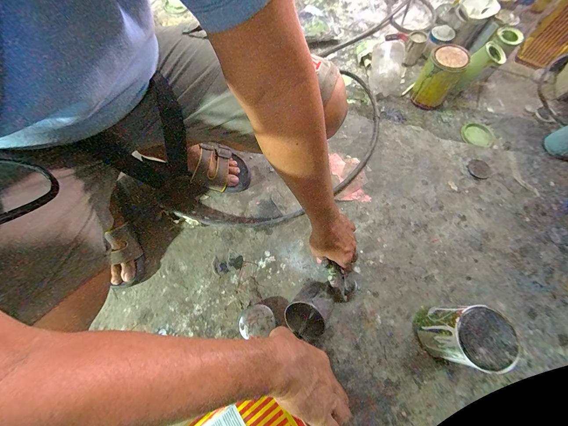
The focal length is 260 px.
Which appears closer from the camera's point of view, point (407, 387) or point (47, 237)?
point (47, 237)

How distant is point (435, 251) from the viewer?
61.1 centimetres

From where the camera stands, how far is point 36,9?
20.2 centimetres

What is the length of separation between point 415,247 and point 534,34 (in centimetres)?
85.1

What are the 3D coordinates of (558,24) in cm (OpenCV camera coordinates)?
(82.3, -56.5, 76.7)

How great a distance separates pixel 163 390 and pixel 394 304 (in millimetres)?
507

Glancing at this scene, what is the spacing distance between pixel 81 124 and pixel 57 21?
110 millimetres

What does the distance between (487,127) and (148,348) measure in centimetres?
100.3

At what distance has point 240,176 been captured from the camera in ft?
2.138

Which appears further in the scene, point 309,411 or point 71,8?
point 309,411

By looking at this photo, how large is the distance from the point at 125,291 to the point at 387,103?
896mm

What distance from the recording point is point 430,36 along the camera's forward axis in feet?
2.705

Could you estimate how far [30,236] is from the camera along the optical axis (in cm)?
25.2

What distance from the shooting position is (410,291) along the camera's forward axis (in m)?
0.580

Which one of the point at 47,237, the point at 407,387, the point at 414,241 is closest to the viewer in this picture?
the point at 47,237

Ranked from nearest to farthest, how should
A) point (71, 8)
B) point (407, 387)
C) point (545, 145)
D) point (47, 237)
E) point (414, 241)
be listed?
point (71, 8) → point (47, 237) → point (407, 387) → point (414, 241) → point (545, 145)

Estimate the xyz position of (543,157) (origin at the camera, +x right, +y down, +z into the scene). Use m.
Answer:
(0.739, -0.159, 0.729)

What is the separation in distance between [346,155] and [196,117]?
0.433 m

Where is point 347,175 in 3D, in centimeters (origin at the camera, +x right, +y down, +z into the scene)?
(16.5, -9.9, 66.6)

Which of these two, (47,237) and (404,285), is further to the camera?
(404,285)

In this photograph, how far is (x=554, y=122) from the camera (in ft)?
2.542

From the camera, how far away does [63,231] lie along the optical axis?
27.1cm

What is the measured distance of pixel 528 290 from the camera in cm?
58.7
